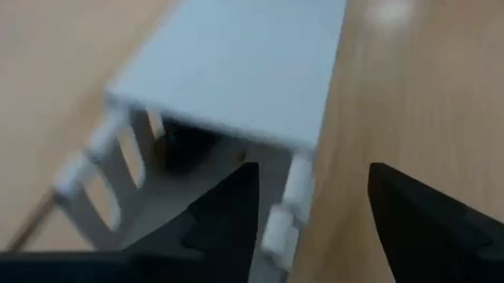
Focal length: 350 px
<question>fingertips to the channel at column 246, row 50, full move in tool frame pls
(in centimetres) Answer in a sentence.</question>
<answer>The fingertips will meet the channel at column 246, row 50 after a gripper-frame move of 2.1cm to the left, 4.0cm up and 0.2cm back.</answer>
